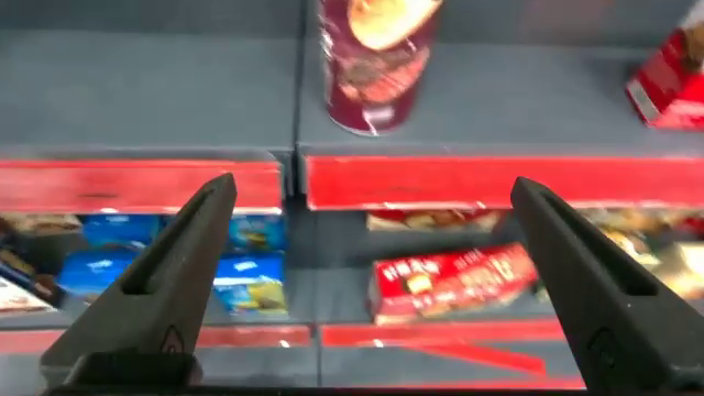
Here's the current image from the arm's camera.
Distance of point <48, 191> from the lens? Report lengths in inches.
~9.3 inches.
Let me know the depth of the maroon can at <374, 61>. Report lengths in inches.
~7.9 inches.
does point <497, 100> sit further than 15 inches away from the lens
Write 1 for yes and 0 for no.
0
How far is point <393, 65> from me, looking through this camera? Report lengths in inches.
~8.0 inches.
